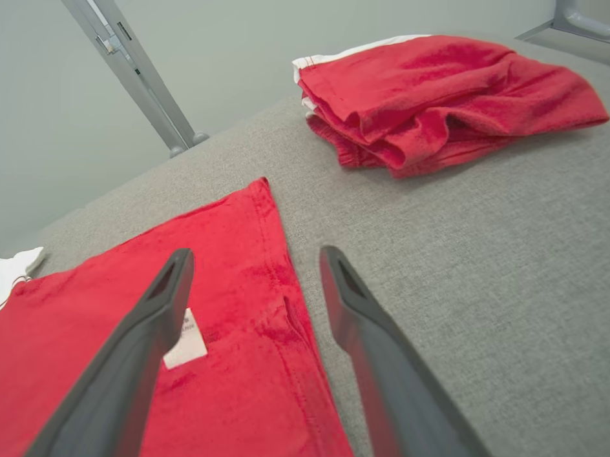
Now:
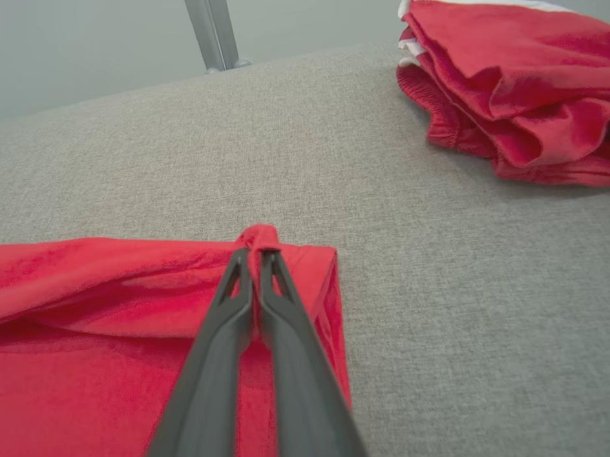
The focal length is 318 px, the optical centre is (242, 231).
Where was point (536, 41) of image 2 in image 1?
[397, 69]
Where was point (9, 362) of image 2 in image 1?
hidden
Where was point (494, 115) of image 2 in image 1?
[368, 141]
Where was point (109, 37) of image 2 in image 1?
[82, 149]
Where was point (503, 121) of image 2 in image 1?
[378, 141]
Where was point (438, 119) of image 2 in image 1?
[341, 150]
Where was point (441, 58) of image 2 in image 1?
[326, 109]
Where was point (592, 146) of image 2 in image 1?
[444, 138]
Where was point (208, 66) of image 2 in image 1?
[171, 147]
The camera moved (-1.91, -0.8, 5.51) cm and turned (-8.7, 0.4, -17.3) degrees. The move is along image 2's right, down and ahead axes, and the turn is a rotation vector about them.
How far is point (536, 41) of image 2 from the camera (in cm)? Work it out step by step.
In image 1: (397, 69)
Lens distortion: too large to triangulate
Depth ~ 20.0 cm
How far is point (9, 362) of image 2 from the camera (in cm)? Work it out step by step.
In image 1: hidden, so can't triangulate
Depth ~ 15.3 cm
